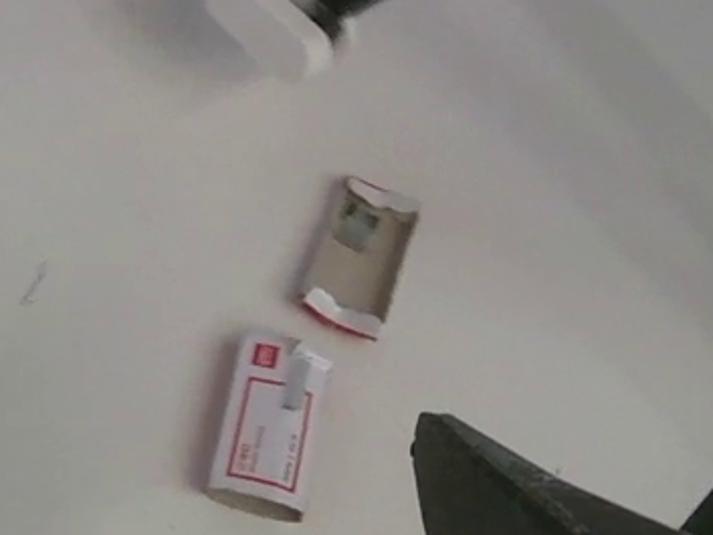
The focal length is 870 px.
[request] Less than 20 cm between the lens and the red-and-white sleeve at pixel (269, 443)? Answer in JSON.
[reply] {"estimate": false}
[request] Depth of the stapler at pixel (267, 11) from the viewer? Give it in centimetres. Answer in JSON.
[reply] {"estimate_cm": 37.5}
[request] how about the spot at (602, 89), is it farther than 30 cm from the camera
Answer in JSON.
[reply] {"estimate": true}
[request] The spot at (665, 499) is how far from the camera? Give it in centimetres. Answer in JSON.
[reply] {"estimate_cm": 40.9}
